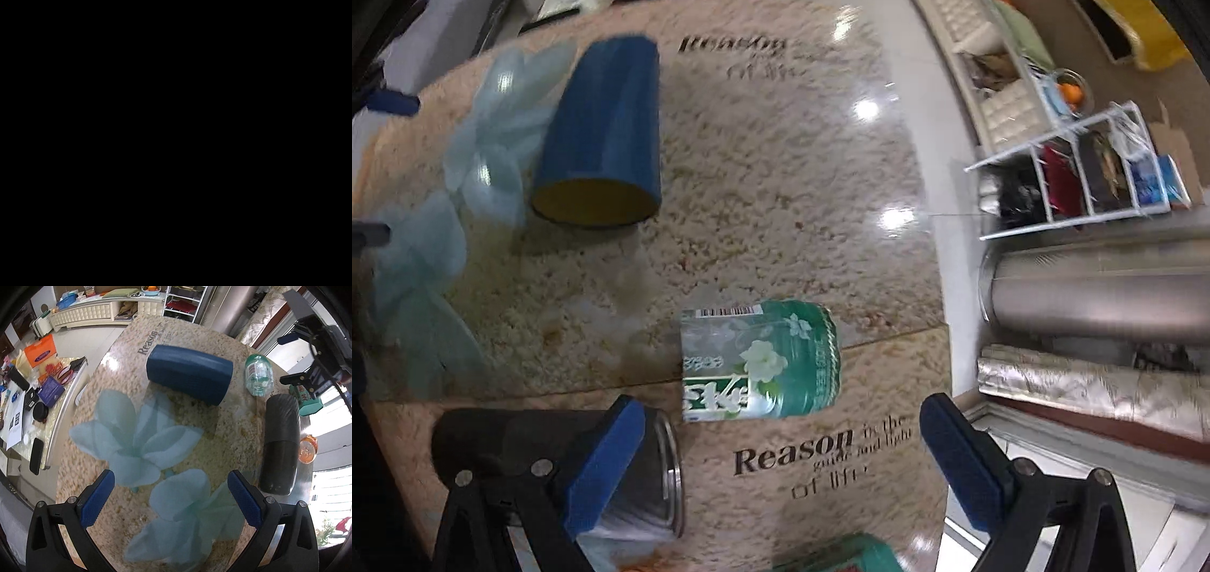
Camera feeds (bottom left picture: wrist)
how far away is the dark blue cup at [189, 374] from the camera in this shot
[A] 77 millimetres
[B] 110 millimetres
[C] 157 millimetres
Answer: C
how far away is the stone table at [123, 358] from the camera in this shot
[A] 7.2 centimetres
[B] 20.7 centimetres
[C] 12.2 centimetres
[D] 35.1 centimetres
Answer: B
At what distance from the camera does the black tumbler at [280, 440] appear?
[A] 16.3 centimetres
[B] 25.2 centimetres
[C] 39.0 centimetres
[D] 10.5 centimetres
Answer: A
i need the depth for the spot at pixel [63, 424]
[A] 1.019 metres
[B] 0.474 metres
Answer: B
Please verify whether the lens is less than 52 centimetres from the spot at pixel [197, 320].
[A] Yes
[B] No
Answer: B
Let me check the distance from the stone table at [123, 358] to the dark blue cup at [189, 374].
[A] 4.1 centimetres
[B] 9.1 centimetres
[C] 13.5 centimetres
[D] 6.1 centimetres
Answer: C
